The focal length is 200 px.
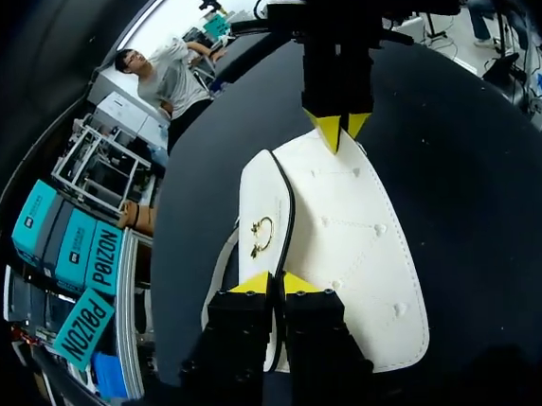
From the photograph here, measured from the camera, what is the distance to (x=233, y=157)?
35.5 cm

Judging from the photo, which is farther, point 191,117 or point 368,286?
point 191,117

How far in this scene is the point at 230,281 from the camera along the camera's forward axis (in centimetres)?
23.9

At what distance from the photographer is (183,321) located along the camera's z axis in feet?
0.86

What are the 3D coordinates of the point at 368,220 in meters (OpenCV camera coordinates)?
(0.063, 0.012, 0.119)

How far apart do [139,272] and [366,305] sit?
1.40 meters

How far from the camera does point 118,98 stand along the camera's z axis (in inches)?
116.94

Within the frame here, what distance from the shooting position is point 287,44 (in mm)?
499

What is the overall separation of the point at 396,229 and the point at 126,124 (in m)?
4.52

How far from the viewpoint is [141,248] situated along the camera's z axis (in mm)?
892

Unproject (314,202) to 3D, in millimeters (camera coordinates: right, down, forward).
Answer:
(35, -1, 159)

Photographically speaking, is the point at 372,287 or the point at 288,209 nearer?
the point at 372,287

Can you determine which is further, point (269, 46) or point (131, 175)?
point (131, 175)

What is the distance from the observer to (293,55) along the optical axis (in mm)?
419

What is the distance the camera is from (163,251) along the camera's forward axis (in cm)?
39.1

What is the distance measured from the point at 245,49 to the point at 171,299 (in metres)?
1.09

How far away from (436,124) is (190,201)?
431mm

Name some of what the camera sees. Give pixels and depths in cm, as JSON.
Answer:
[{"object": "small gold clasp", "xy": [259, 237], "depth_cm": 17.1}, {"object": "white strap", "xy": [221, 273], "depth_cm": 25.1}]
